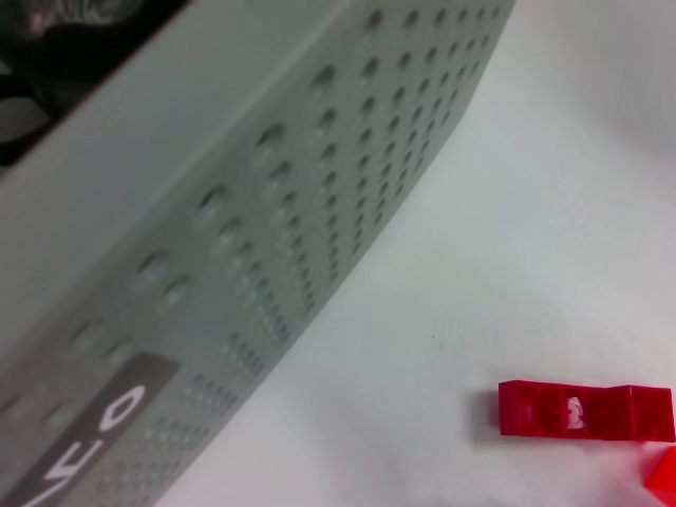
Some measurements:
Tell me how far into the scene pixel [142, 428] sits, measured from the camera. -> Pixel [142, 428] sits about 0.113 metres away.
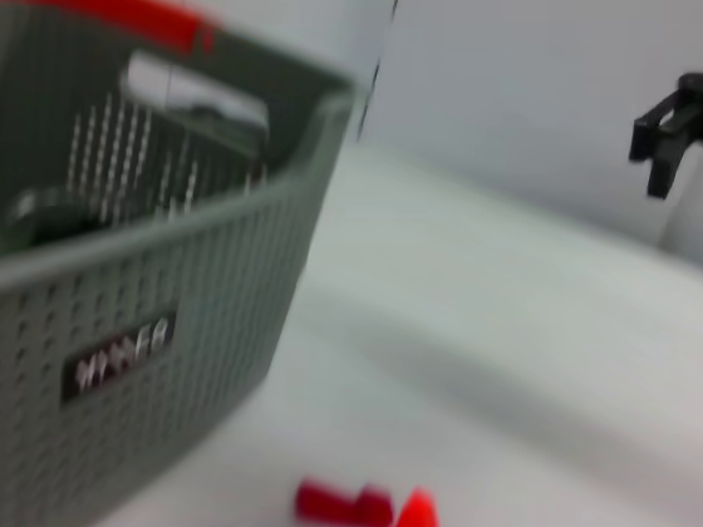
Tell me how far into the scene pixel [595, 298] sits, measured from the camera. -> Pixel [595, 298] sits about 0.720 metres away.
